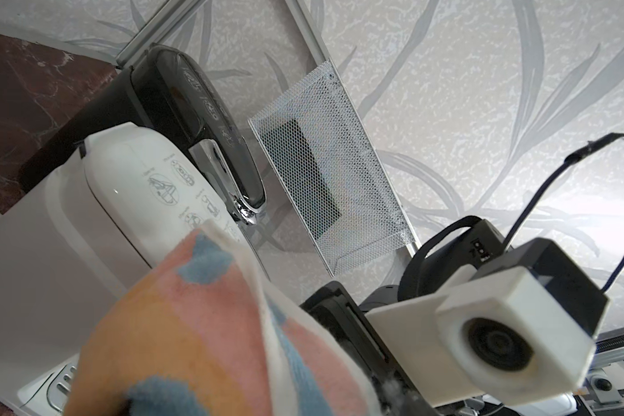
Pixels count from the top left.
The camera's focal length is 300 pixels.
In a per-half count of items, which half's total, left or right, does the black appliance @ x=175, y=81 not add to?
right

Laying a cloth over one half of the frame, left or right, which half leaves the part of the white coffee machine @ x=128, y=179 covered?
left

